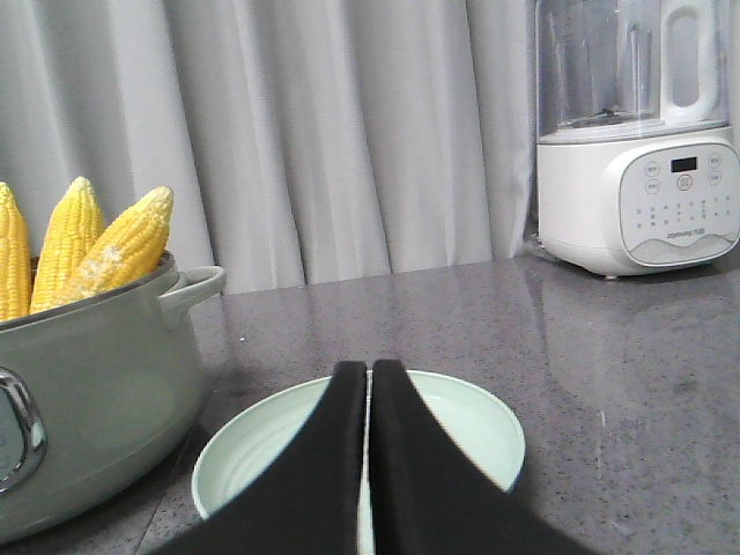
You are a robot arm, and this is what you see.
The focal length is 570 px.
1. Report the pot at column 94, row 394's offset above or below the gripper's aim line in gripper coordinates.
down: 11.8 cm
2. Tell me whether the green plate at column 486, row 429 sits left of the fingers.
no
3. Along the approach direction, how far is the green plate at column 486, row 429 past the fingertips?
19.9 cm
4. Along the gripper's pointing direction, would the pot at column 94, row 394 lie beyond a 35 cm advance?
no
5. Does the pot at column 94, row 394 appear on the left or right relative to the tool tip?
left
